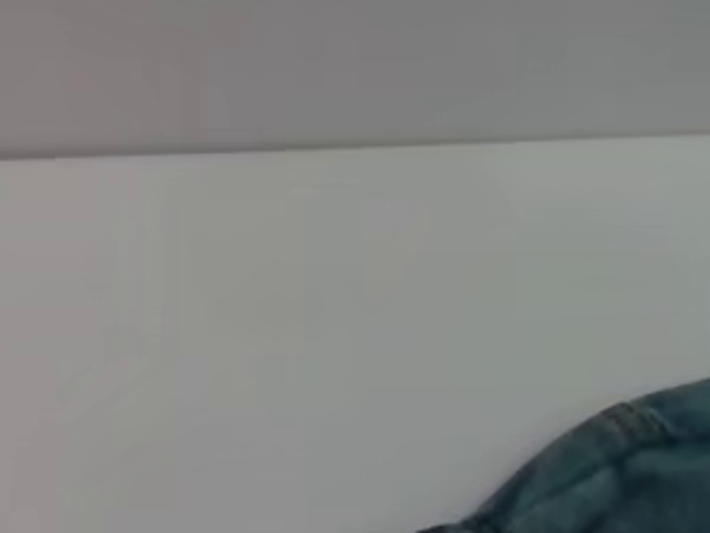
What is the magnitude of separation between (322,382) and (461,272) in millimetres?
61

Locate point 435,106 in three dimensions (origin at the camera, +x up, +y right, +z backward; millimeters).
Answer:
(50, 25, -457)

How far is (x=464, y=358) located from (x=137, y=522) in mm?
103

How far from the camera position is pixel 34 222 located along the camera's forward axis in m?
0.455

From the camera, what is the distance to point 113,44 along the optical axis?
0.434 meters

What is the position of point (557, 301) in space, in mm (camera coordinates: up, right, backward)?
(-10, 61, -434)

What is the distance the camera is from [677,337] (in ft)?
1.387

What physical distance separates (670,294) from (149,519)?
16.9 cm

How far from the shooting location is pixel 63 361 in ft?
1.360

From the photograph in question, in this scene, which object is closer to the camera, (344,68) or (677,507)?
(677,507)

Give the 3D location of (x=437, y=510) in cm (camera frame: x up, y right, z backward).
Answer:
(-6.3, 2.1, -37.6)

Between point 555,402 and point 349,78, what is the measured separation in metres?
0.119

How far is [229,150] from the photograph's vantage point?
468 millimetres

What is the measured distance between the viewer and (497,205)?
1.524 feet

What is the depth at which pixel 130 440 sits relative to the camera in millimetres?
393

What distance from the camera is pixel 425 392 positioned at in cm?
40.6

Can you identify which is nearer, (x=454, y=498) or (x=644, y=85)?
(x=454, y=498)

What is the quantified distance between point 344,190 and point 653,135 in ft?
0.338

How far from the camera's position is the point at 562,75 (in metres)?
0.452

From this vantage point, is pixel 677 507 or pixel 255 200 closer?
pixel 677 507
